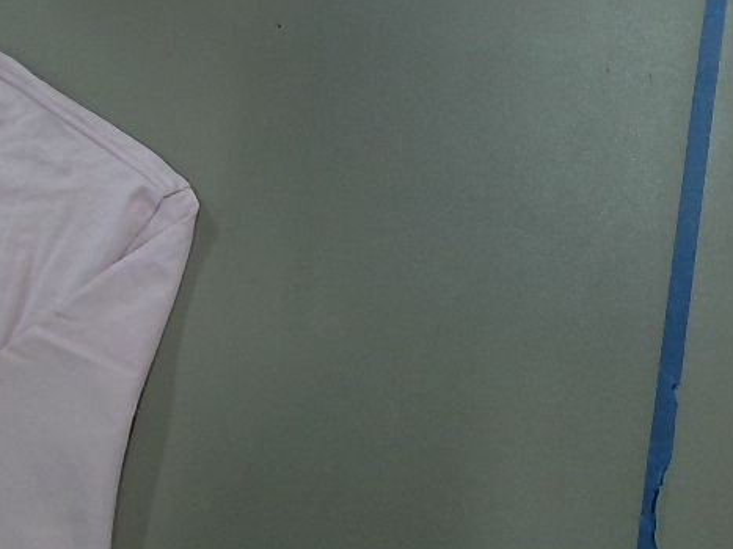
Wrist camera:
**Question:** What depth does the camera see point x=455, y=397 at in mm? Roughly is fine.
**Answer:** Its depth is about 325mm.

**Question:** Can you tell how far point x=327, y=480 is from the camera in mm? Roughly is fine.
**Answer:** The camera is 325mm from point x=327, y=480.

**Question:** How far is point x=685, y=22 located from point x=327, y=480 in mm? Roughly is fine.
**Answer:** Straight line: 279mm.

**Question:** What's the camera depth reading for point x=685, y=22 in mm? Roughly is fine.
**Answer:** I'd say 348mm.

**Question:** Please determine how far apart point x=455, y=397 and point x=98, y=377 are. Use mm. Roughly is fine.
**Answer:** About 165mm.

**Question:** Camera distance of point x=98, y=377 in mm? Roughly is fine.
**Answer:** 346mm, roughly.

